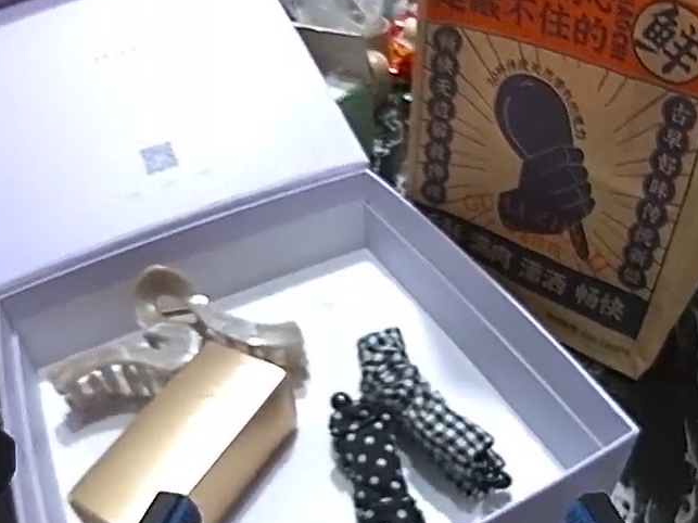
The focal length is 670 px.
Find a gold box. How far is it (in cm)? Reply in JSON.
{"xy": [218, 422], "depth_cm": 26.5}
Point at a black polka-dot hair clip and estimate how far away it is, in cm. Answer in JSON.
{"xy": [393, 383], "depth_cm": 28.4}
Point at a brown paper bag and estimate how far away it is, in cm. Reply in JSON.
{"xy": [592, 15], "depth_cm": 23.9}
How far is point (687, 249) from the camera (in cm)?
27.1
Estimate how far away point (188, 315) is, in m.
0.32
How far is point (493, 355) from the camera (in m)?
0.32
